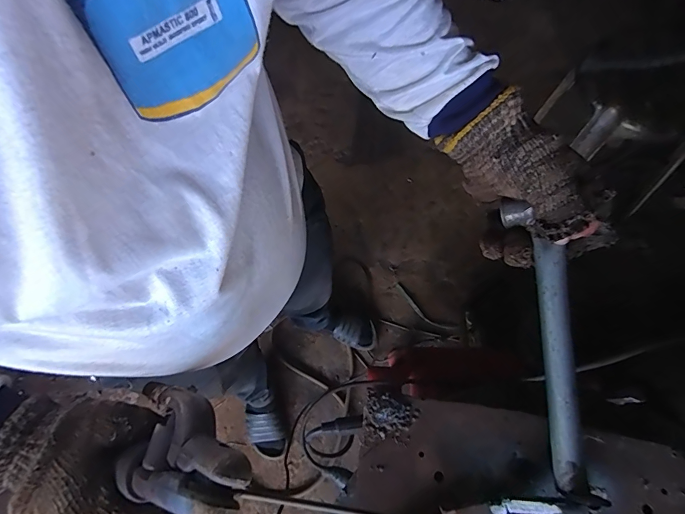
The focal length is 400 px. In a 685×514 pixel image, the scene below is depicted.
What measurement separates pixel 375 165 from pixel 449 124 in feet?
3.569

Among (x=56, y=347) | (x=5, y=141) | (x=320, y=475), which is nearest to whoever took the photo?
(x=5, y=141)

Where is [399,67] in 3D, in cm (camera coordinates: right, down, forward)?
(4.9, -16.5, 34.7)

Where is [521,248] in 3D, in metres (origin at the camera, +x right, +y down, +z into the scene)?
(0.161, -0.007, 0.358)

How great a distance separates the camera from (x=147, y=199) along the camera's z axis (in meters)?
0.204

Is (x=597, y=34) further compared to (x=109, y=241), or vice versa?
(x=597, y=34)

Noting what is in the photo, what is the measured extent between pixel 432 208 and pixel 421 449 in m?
1.104

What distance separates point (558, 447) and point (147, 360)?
0.323 m

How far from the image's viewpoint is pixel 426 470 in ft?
1.107

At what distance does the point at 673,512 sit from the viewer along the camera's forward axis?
12.63 inches

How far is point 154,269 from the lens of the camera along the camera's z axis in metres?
0.225

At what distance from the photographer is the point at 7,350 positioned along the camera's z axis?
24.3 cm

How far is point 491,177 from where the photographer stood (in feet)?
1.180

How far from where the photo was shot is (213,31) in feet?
0.615

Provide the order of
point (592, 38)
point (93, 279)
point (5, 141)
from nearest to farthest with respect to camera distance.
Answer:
1. point (5, 141)
2. point (93, 279)
3. point (592, 38)

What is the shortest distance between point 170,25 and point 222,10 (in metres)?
0.025

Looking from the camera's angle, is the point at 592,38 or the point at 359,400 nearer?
the point at 359,400

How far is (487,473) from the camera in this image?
33.6 centimetres

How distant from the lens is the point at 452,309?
1.234 metres

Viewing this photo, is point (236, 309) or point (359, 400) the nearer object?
point (236, 309)

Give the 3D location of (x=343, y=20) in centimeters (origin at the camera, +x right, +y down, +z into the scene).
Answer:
(0.1, -19.4, 32.7)

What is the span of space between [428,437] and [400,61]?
1.064ft

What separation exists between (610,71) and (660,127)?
18.9 centimetres
